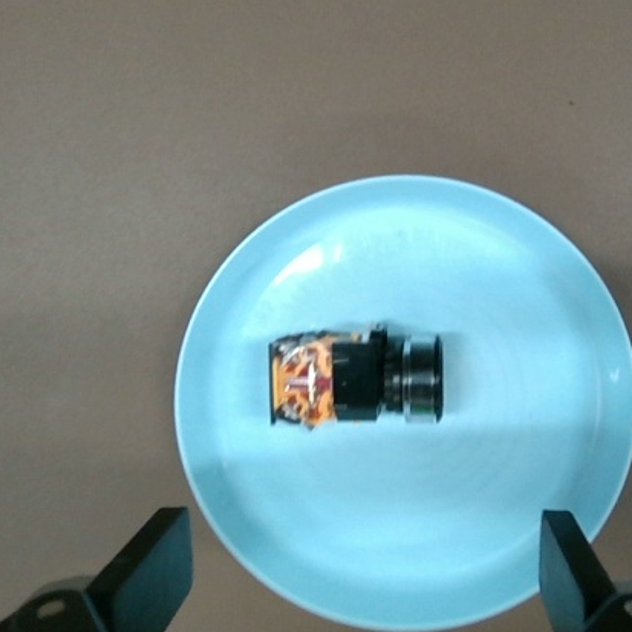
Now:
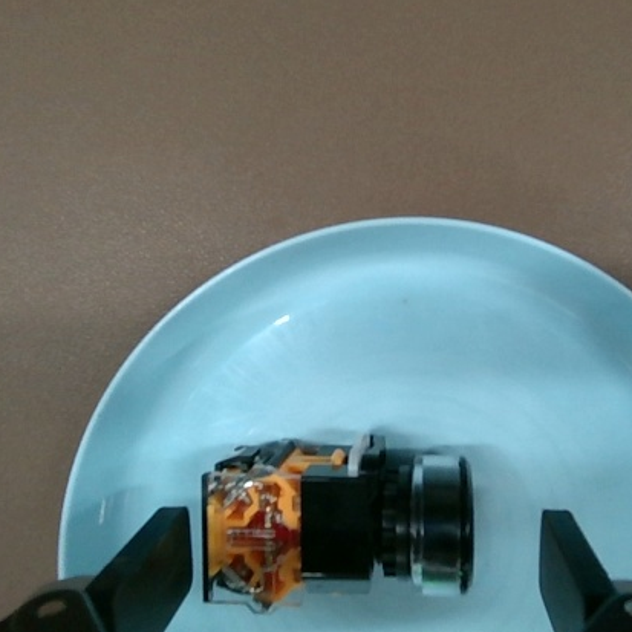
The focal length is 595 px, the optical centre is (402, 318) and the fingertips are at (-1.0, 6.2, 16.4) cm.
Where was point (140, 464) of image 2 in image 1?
[223, 346]
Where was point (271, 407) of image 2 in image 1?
[310, 307]
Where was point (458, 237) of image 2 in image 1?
[436, 190]
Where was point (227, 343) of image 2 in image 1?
[278, 264]
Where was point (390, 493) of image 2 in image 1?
[389, 356]
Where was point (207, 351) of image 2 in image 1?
[266, 269]
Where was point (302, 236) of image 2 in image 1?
[328, 189]
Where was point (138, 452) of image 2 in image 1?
[222, 339]
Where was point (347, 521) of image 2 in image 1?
[361, 373]
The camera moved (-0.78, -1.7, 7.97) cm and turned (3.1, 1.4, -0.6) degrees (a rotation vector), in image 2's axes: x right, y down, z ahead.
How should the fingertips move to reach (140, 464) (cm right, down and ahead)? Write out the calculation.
Match in image 1: (223, 346)
Lens distortion: small
Corrected for the turn = (223, 346) rotated by (-3.1, -1.4, 0.6) degrees = (206, 377)
Parallax in y = 377 − 464 = -87 px
Pixels from centre = 377 − 318 = 59 px
Depth = (focal length × move down − pixels from centre × move ahead) / parallax = (595 × (-1.7) − 59 × 7.97) / (-87) = (-1011.5 − 470.23) / (-87) = -1481.73 / (-87) = 17.0 cm
Right of the camera = (x − centre x) × depth / focal length = (140 − 402) × 17.0 / 595 = -7.5 cm
Down from the camera = (y − centre y) × depth / focal length = (464 − 318) × 17.0 / 595 = 4.2 cm
Offset = (right, down, depth) − fingertips = (-7.5, 4.2, 17.0) − (-1.0, 6.2, 16.4) = (-6.5, -2.0, 0.6) cm
Would the fingertips close on that exact spot? no
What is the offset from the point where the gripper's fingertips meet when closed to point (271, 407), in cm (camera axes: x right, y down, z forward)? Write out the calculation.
Match in image 1: (310, 307)
Lens distortion: small
Corrected for the turn = (310, 307) rotated by (-3.1, -1.4, 0.6) degrees = (295, 338)
Parallax in y = 338 − 407 = -69 px
Pixels from centre = 338 − 318 = 20 px
Depth = (focal length × move down − pixels from centre × move ahead) / parallax = (595 × (-1.7) − 20 × 7.97) / (-69) = (-1011.5 − 159.4) / (-69) = -1170.9 / (-69) = 17.0 cm
Right of the camera = (x − centre x) × depth / focal length = (271 − 402) × 17.0 / 595 = -3.7 cm
Down from the camera = (y − centre y) × depth / focal length = (407 − 318) × 17.0 / 595 = 2.5 cm
Offset = (right, down, depth) − fingertips = (-3.7, 2.5, 17.0) − (-1.0, 6.2, 16.4) = (-2.7, -3.7, 0.6) cm
Would the fingertips close on that exact spot? no
